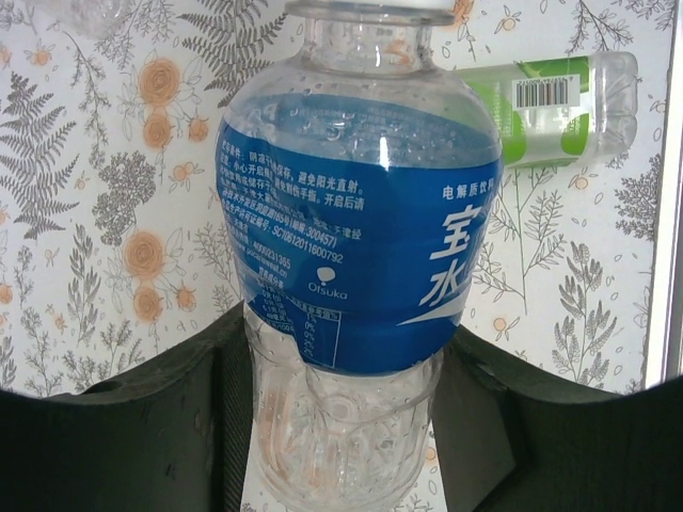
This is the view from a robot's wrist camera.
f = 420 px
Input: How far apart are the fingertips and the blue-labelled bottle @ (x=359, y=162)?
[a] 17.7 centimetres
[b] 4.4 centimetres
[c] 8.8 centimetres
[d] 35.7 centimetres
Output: c
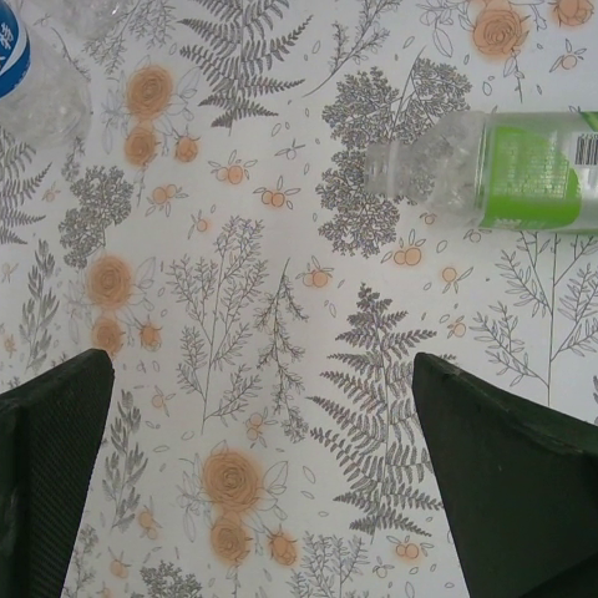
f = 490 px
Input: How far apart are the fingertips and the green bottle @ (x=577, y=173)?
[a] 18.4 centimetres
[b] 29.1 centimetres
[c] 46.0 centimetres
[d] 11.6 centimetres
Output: a
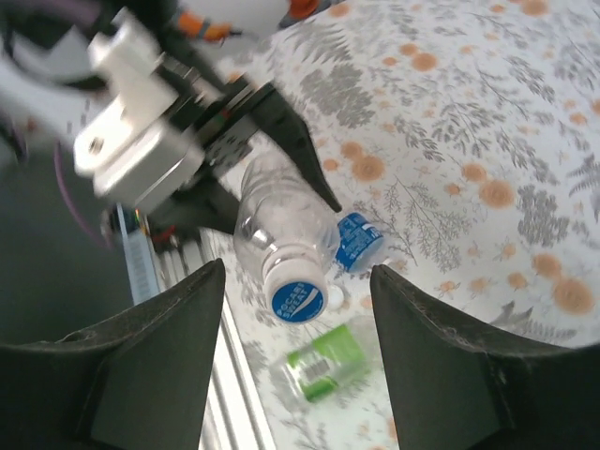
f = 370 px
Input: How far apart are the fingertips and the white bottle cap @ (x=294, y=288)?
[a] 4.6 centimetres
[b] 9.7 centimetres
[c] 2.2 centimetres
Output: c
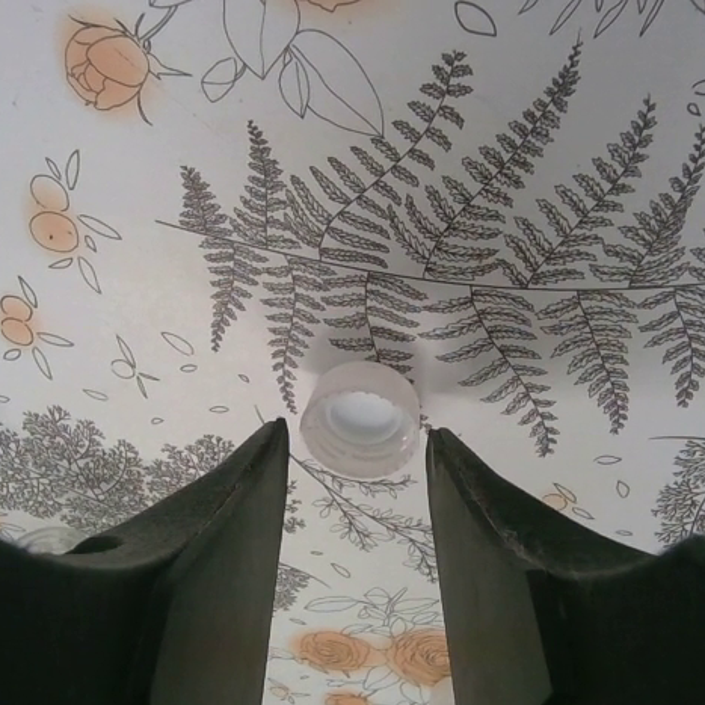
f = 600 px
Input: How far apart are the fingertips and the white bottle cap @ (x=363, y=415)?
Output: 0.8 centimetres
